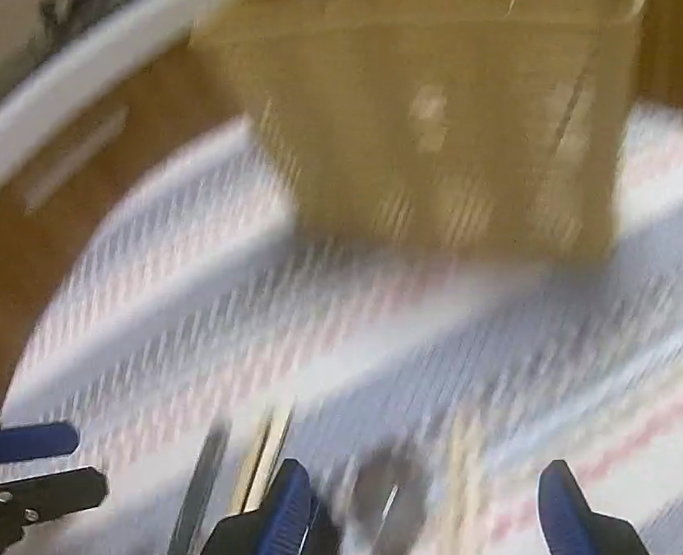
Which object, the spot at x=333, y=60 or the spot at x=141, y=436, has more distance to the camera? The spot at x=141, y=436.
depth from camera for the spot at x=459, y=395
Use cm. 22.5 cm.
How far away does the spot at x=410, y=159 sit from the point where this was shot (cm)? 22.5 cm.
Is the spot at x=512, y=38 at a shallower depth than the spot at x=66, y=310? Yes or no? Yes.
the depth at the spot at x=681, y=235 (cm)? 23.5 cm.
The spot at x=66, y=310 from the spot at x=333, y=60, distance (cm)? 29.9 cm.
